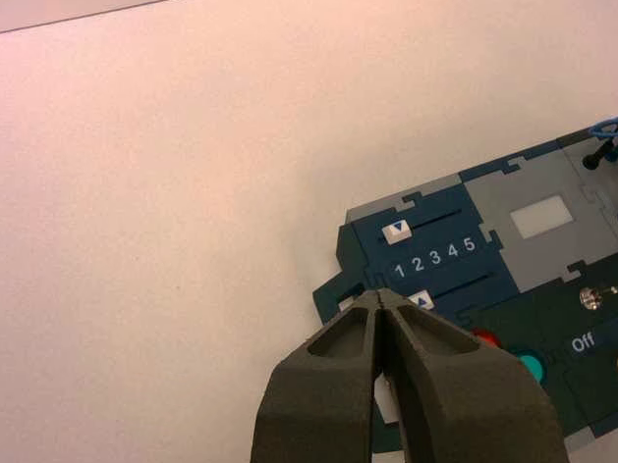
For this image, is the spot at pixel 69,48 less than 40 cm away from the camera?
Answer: no
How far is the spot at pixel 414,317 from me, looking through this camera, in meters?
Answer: roughly 0.109 m
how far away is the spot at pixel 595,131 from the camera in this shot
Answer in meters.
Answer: roughly 0.360 m
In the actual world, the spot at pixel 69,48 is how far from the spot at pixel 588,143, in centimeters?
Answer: roughly 55.7 cm
